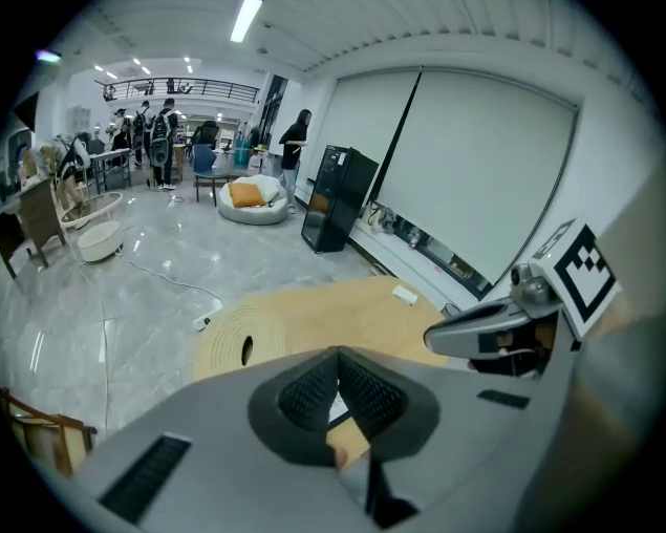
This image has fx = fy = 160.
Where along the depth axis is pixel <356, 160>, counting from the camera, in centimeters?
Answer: 117.1cm
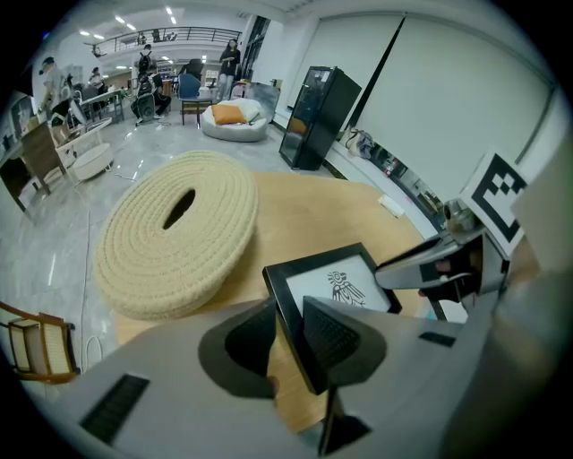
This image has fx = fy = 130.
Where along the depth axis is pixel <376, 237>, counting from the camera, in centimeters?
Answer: 33.6cm
